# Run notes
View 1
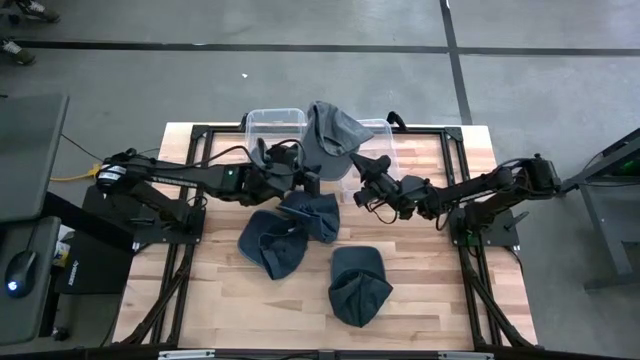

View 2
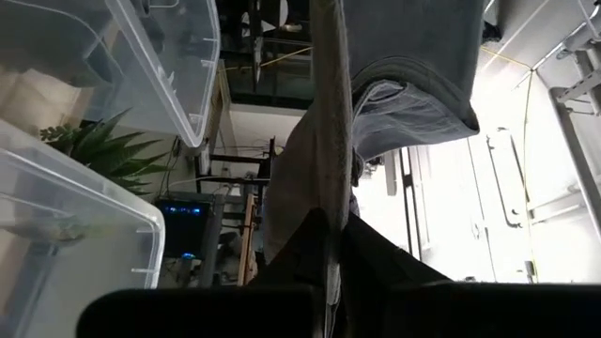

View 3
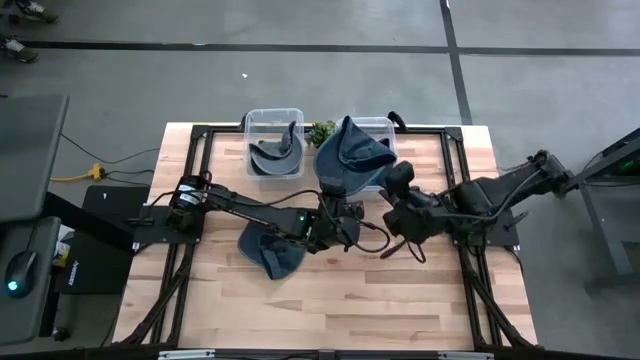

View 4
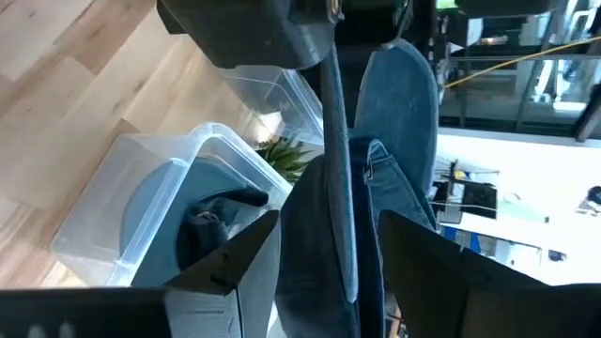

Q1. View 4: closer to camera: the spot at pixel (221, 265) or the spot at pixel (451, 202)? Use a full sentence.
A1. Of the spot at pixel (221, 265) and the spot at pixel (451, 202), the camera is closer to the spot at pixel (221, 265).

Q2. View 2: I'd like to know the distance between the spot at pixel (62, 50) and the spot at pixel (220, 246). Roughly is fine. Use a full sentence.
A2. In the real scene, the spot at pixel (62, 50) and the spot at pixel (220, 246) are separated by 3.0 m, point to point.

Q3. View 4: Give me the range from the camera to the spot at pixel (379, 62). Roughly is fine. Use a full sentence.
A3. Looking through the camera, the spot at pixel (379, 62) is about 0.2 m away.

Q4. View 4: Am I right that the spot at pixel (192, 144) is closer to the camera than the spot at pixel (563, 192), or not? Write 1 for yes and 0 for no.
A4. 1

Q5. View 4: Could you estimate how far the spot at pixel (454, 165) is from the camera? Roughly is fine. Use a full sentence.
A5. In camera coordinates, the spot at pixel (454, 165) has a depth of 3.7 m.

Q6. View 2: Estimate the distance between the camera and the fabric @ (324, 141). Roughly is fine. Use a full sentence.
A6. Seen from the camera, the fabric @ (324, 141) lies at a depth of 0.1 m.

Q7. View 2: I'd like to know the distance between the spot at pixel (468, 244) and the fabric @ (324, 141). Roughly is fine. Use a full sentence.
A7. The spot at pixel (468, 244) and the fabric @ (324, 141) are 3.6 m apart.

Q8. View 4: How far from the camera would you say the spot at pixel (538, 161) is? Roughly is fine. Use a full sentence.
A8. Looking through the camera, the spot at pixel (538, 161) is about 4.8 m away.

